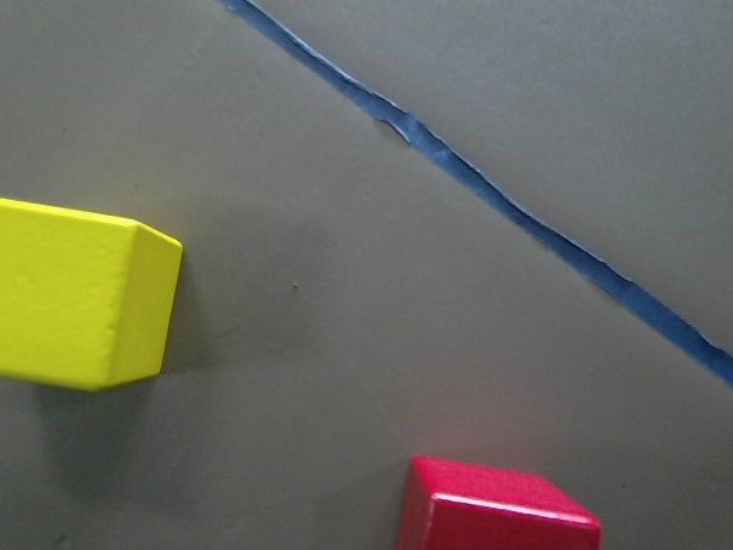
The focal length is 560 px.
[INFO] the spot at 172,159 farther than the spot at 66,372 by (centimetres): 6
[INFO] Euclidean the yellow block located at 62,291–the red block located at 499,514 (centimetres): 14
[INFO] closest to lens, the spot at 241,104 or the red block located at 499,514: red block located at 499,514
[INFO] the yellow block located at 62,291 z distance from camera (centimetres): 16
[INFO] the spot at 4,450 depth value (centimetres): 20
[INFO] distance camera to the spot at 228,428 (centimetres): 20
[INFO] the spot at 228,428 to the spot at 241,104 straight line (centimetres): 12
